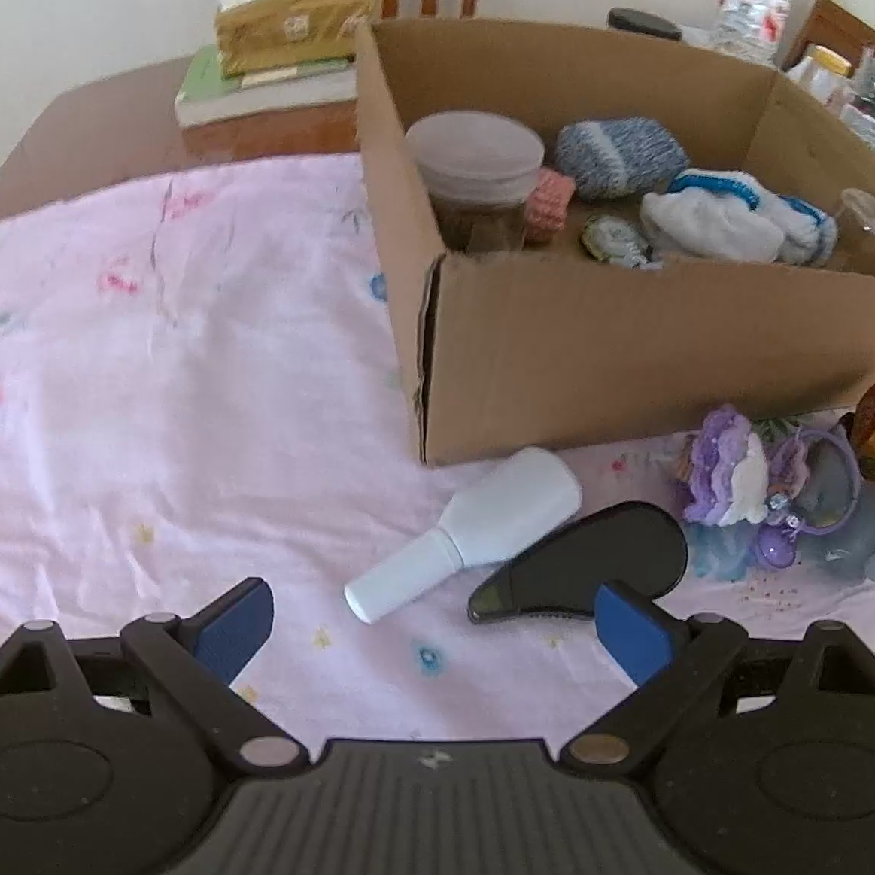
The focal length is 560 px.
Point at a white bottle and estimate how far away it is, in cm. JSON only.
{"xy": [505, 512], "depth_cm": 19.7}
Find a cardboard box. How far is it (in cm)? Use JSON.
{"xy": [547, 346], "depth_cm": 16.0}
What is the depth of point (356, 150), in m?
0.340
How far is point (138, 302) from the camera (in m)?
0.254
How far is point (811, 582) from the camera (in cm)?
20.2
